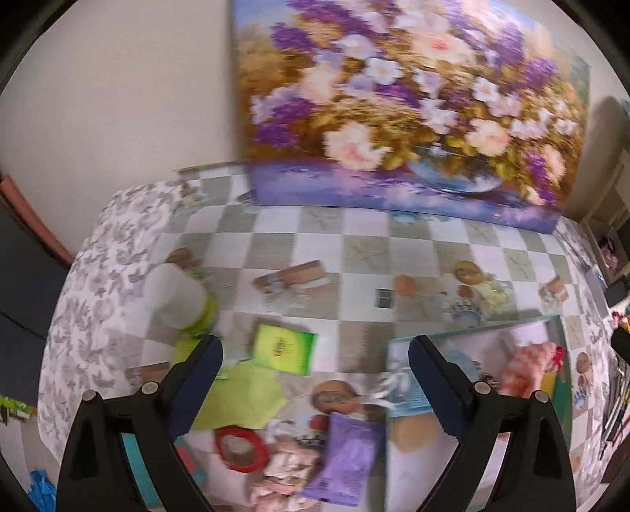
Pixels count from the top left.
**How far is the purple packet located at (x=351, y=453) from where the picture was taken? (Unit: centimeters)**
About 18.7 cm

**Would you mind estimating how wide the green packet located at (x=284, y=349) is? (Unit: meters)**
About 0.066 m

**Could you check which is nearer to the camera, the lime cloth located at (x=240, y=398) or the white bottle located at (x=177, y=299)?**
The white bottle

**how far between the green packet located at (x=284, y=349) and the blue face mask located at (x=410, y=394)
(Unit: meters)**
About 0.136 m

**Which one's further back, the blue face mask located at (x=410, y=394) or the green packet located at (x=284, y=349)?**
The green packet

